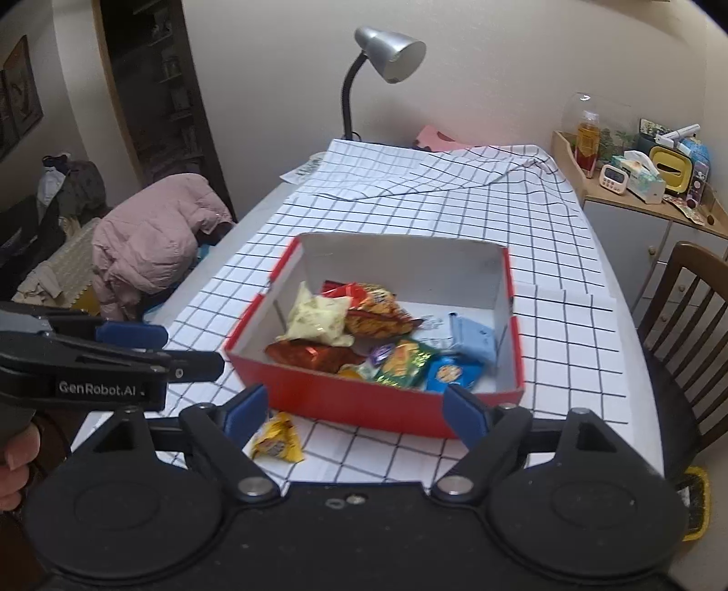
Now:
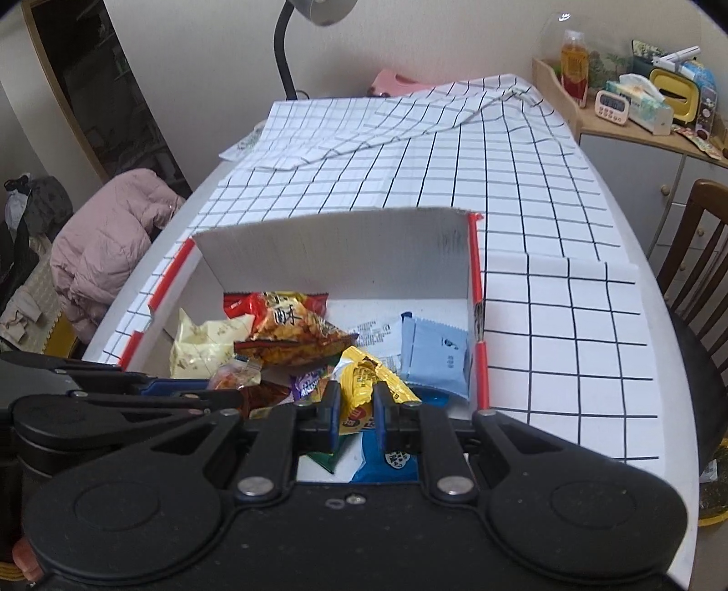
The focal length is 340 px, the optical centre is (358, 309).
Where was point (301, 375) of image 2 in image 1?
[378, 347]
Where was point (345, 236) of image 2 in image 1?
[419, 253]
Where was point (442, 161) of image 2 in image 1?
[475, 212]
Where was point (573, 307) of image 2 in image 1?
[567, 322]
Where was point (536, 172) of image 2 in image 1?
[546, 228]
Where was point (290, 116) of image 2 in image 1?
[346, 154]
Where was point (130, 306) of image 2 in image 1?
[203, 287]
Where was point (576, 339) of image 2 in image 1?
[567, 342]
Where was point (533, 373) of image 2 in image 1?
[537, 360]
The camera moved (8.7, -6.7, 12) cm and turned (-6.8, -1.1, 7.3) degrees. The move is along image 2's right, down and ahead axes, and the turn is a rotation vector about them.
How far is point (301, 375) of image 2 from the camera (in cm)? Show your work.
Match in image 1: (378, 347)
Lens distortion: small
Without the rotation = (378, 347) rotated by (6.8, 1.1, -7.3) degrees = (387, 303)
Disparity in x = 387 - 301 = 86 px
Pixels from centre = 387 - 358 = 29 px
Depth = (focal length * move right - pixels from centre * move ahead) / disparity = (340 * 8.7 - 29 * 12) / 86 = (2958 - 348) / 86 = 2610 / 86 = 30.3 cm
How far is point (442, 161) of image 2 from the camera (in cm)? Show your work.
Match in image 1: (475, 212)
Lens distortion: too large to triangulate
Depth ≈ 51.1 cm
